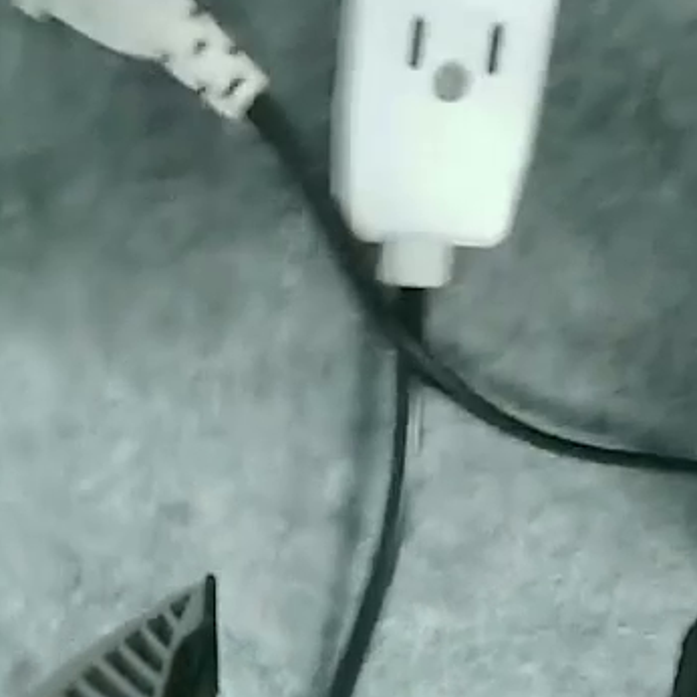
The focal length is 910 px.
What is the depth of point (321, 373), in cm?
17.7
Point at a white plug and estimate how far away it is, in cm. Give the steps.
Location: (446, 53)
Edges: (336, 118), (535, 134)
Size in the image = sqrt((535 - 336)**2 + (134 - 118)**2) = 200 px
True size ~ 3.3 cm
Depth = focal length * true size / size in the image = 910 * 3.3 / 200 = 15.0 cm
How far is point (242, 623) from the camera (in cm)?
20.5
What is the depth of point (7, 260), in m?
0.162
